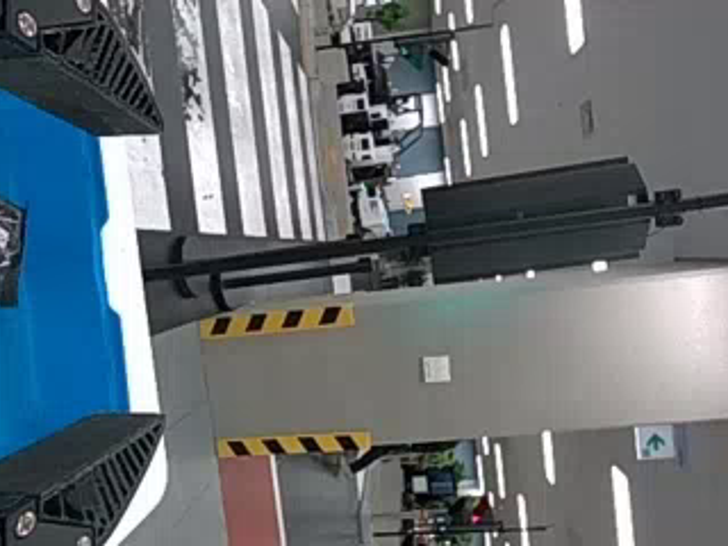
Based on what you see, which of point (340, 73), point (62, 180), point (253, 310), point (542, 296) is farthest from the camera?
point (340, 73)

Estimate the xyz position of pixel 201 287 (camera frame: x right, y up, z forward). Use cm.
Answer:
(-85.9, -7.8, 256.9)

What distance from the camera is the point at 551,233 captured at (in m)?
1.63

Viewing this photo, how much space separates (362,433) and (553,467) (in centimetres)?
464.5

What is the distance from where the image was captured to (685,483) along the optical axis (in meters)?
3.20

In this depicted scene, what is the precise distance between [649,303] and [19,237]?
2500 mm

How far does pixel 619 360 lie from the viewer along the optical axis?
233.0 cm

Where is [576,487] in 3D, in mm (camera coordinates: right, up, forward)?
(2282, -2319, 5392)

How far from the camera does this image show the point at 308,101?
643.7cm

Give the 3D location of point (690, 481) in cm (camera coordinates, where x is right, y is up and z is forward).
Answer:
(203.7, -130.4, 315.5)

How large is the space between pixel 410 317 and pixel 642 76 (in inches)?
93.05

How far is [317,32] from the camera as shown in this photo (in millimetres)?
7034

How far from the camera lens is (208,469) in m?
2.42

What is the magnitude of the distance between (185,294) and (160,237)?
330mm

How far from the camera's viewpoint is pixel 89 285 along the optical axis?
43.5 centimetres

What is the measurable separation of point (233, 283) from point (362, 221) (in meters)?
6.97

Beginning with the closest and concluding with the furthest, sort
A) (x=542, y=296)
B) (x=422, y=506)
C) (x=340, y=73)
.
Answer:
(x=542, y=296) → (x=340, y=73) → (x=422, y=506)

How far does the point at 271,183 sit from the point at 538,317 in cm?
259.0

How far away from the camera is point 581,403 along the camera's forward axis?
92.59 inches

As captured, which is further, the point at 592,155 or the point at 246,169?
the point at 592,155

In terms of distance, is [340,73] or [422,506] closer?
[340,73]

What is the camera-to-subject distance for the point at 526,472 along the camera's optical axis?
753.6 centimetres

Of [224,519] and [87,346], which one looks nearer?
[87,346]
